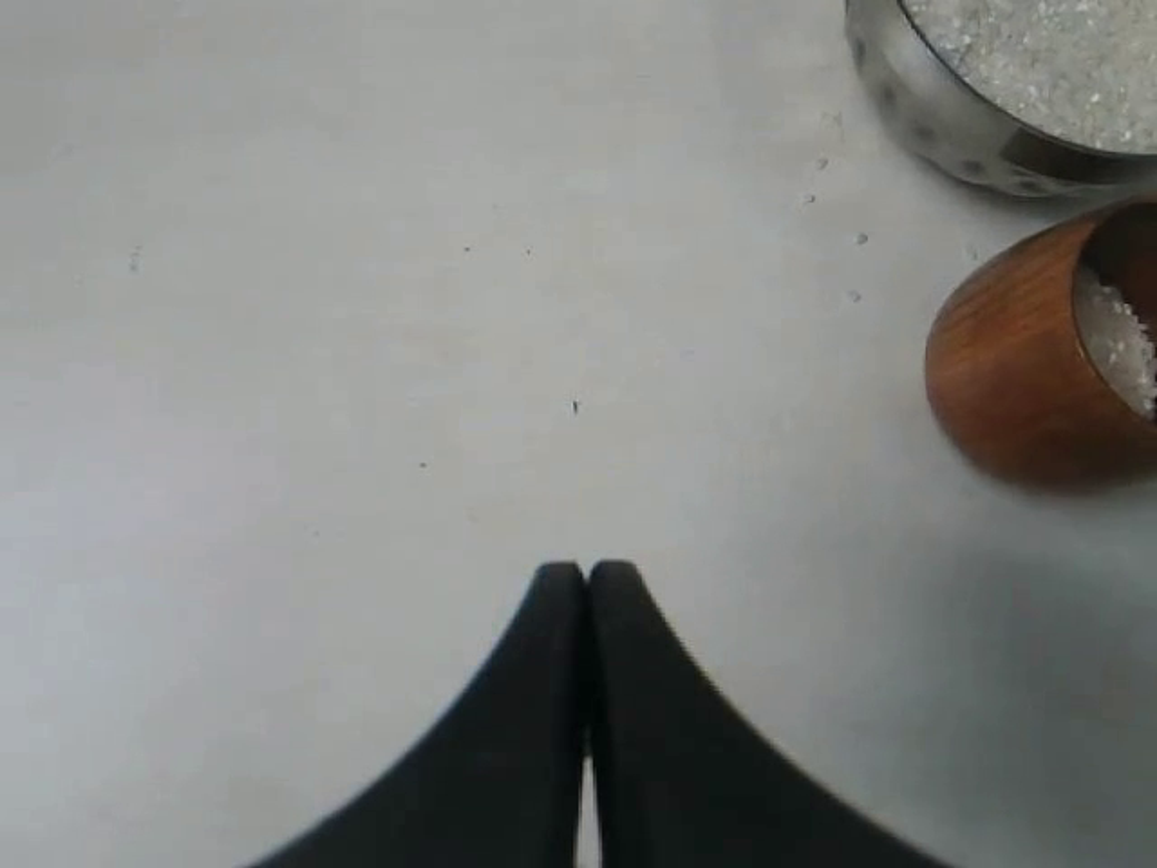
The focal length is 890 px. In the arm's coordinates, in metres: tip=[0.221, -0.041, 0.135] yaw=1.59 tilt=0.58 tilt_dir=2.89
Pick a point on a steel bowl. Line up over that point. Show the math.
Steel bowl: at (937, 116)
Spot straight below the gripper: (495, 597)
Offset right in the picture ≈ 0.122 m
Offset up in the picture ≈ 0.138 m
Picture right, in the arm's axes = (cos(yaw), sin(yaw)) = (cos(1.59), sin(1.59)) = (-0.019, 1.000)
Picture up, in the arm's axes = (-sin(yaw), cos(yaw)) = (-1.000, -0.019)
Move = offset right · picture right + offset up · picture up = 0.122 · (-0.019, 1.000) + 0.138 · (-1.000, -0.019) = (-0.140, 0.119) m
New position = tip + move = (0.221, -0.041) + (-0.140, 0.119) = (0.081, 0.078) m
Distance to move = √((-0.140)² + 0.119²) = 0.184 m
Lined up already (within 0.02 m)? 0.184 ≥ 0.02, so no
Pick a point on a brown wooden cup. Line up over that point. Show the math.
Brown wooden cup: at (1018, 393)
Spot straight below the gripper: (495, 597)
Offset right in the picture ≈ 0.130 m
Offset up in the picture ≈ 0.054 m
Picture right, in the arm's axes = (cos(yaw), sin(yaw)) = (cos(1.59), sin(1.59)) = (-0.019, 1.000)
Picture up, in the arm's axes = (-sin(yaw), cos(yaw)) = (-1.000, -0.019)
Move = offset right · picture right + offset up · picture up = 0.130 · (-0.019, 1.000) + 0.054 · (-1.000, -0.019) = (-0.056, 0.129) m
New position = tip + move = (0.221, -0.041) + (-0.056, 0.129) = (0.165, 0.088) m
Distance to move = √((-0.056)² + 0.129²) = 0.141 m
Lined up already (within 0.02 m)? 0.141 ≥ 0.02, so no
